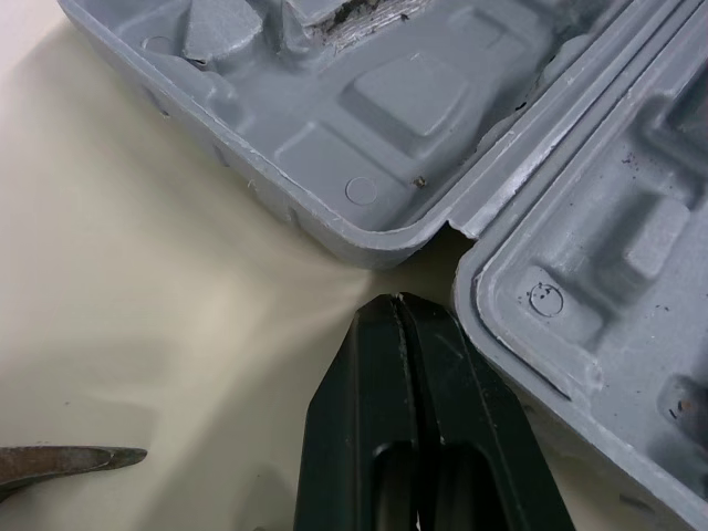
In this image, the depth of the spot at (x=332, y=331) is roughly 0.100 metres.
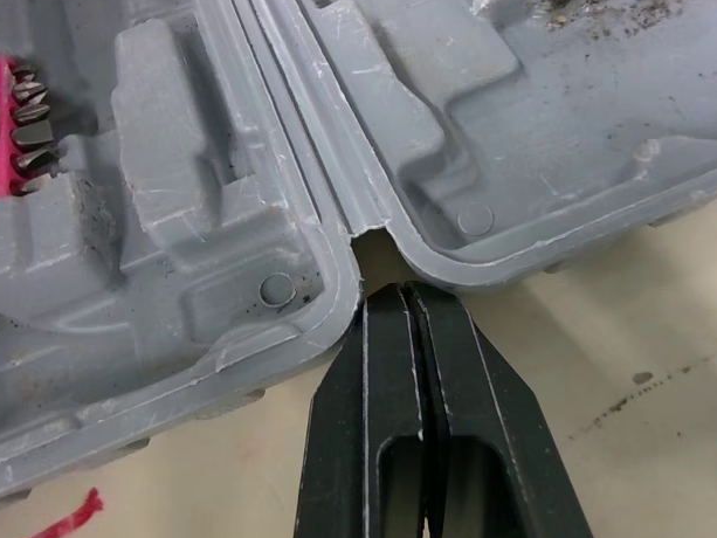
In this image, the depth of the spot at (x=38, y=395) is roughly 0.103 metres.
